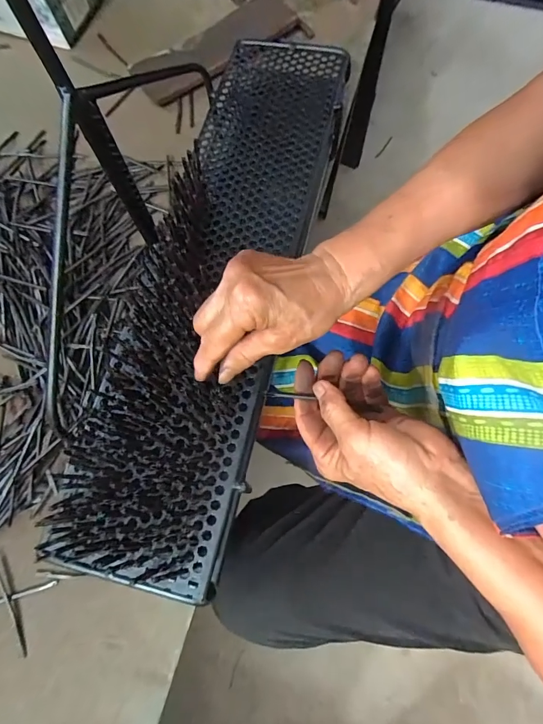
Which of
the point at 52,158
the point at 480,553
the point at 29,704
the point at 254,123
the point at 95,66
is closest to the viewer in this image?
the point at 480,553

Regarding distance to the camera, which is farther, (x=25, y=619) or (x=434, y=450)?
(x=25, y=619)

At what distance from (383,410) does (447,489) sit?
0.08 metres

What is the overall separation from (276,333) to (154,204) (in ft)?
1.13

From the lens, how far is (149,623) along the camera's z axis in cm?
36.0

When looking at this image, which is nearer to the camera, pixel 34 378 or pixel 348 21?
pixel 34 378

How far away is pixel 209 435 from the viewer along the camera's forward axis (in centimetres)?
33.6

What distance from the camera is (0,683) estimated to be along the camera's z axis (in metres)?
0.35

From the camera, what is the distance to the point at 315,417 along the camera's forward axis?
12.08 inches

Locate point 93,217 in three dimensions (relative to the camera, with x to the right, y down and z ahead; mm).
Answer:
(-229, -186, 504)

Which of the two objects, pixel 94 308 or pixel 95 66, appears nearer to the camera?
pixel 94 308

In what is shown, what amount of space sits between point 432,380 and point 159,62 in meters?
0.62

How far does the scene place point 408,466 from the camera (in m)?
0.26

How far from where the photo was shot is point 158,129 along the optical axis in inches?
21.22

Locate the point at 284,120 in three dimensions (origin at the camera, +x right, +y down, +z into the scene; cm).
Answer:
(1.5, -27.9, 45.2)

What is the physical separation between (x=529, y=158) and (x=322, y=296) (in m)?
0.17

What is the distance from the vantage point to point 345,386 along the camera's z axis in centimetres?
31.5

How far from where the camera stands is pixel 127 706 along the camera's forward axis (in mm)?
345

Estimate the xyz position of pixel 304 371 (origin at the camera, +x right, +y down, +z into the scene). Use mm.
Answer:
(26, 7, 313)

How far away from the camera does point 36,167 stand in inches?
20.65

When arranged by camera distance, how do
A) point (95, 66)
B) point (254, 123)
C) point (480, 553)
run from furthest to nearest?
point (95, 66)
point (254, 123)
point (480, 553)

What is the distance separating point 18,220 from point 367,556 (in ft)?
1.81

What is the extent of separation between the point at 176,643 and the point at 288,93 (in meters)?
0.59
